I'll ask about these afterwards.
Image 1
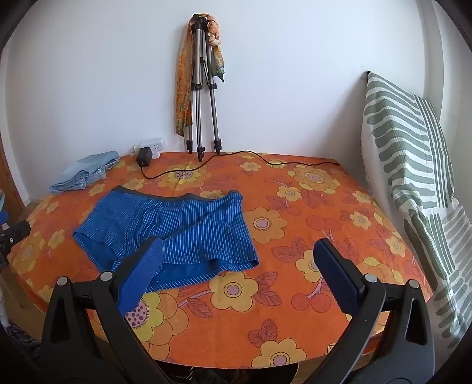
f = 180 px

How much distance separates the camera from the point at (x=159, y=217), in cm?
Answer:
Roughly 35.3 centimetres.
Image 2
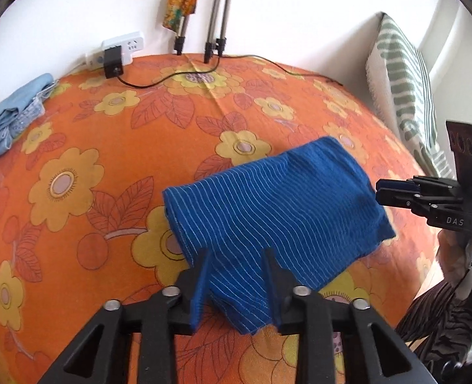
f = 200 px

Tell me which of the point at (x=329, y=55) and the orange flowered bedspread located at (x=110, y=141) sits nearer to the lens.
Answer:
The orange flowered bedspread located at (x=110, y=141).
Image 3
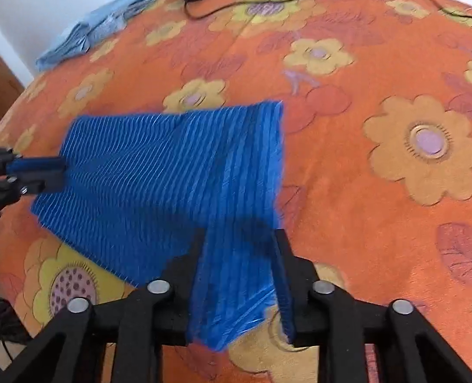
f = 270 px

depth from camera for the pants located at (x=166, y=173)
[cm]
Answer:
Roughly 16.8 centimetres.
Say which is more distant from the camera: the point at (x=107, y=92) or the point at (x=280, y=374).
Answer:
The point at (x=107, y=92).
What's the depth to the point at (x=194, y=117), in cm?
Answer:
Roughly 18.7 centimetres.
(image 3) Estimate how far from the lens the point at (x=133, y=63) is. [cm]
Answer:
Roughly 32.7 centimetres.
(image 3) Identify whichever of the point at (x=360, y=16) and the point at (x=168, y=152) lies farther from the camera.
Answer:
The point at (x=360, y=16).
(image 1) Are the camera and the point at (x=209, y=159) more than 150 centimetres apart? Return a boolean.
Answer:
False
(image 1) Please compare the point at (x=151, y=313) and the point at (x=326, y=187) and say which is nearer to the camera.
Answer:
The point at (x=151, y=313).
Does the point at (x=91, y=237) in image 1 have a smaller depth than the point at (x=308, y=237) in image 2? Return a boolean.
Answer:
False
